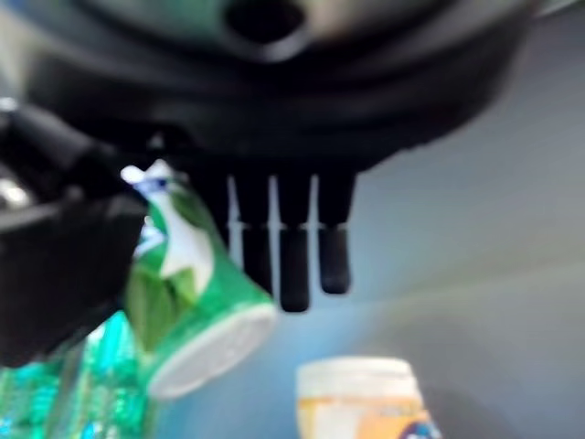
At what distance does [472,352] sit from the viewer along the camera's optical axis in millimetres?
187

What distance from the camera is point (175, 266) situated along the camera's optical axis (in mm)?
93

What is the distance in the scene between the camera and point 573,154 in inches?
8.16

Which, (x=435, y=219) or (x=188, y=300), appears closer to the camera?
(x=188, y=300)

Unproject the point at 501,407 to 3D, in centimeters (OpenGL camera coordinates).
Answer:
(12.8, -10.9, -16.7)

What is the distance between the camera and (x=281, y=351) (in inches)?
10.41

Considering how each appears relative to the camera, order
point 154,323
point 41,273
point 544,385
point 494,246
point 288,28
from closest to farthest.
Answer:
point 288,28
point 41,273
point 154,323
point 544,385
point 494,246

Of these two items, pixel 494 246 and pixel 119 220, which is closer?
pixel 119 220

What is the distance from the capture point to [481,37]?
46 millimetres

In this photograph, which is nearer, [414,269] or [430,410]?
[430,410]

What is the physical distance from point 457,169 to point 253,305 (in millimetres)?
243

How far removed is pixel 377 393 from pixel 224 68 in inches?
5.64

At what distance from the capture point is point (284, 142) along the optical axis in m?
0.073

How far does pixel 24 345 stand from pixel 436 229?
257 mm

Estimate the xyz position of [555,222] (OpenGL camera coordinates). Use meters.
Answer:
(0.186, 0.004, -0.194)

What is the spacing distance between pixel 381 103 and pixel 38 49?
6.4cm

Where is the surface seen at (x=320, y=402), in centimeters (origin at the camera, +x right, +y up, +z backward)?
(1.4, -8.5, -13.4)

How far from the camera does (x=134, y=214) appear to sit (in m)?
0.083

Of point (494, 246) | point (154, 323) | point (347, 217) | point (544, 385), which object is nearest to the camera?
point (154, 323)

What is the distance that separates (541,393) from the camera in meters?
0.160

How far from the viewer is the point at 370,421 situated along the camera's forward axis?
12.4 cm

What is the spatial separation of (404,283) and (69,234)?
0.225m

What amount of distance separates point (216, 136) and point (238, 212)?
0.055 metres
